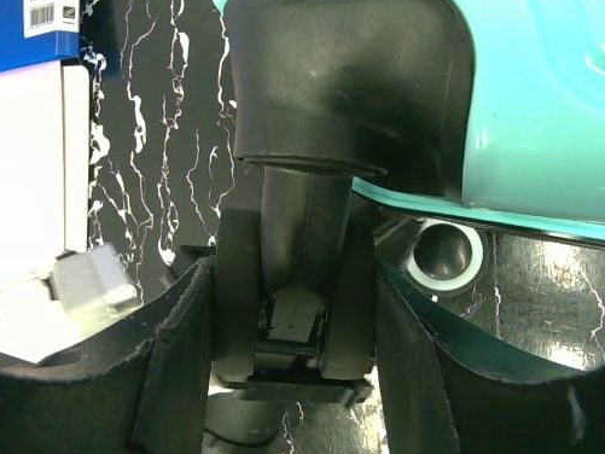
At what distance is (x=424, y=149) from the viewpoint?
4.12 inches

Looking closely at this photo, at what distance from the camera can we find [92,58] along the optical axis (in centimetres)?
45.1

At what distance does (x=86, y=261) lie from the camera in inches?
6.76

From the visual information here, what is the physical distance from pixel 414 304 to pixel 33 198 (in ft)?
1.602

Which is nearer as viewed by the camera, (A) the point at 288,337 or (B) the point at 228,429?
(A) the point at 288,337

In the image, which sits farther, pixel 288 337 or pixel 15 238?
pixel 15 238

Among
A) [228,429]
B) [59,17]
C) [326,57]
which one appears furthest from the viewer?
[59,17]

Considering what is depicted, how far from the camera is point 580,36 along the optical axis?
8.8 centimetres

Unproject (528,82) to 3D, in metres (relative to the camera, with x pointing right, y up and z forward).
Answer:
(0.045, 0.029, 0.093)

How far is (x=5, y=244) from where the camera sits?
508mm

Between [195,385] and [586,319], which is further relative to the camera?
[586,319]

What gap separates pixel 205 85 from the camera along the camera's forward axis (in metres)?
0.400

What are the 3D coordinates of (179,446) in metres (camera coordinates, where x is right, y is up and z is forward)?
(-0.023, -0.041, 0.090)

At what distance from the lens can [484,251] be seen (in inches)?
12.33

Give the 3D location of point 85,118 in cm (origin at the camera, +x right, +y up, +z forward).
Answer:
(-21.1, 10.5, 45.2)

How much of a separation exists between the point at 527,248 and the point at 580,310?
49mm

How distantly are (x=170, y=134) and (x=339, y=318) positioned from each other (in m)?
0.332

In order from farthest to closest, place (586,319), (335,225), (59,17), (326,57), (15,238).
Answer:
(15,238) → (59,17) → (586,319) → (335,225) → (326,57)

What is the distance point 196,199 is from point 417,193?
32.1 cm

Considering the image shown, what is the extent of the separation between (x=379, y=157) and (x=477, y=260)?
219 millimetres

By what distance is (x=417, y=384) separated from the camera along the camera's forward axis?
85 millimetres

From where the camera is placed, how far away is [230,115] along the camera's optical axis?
392 mm

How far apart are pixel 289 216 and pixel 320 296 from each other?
0.025 meters
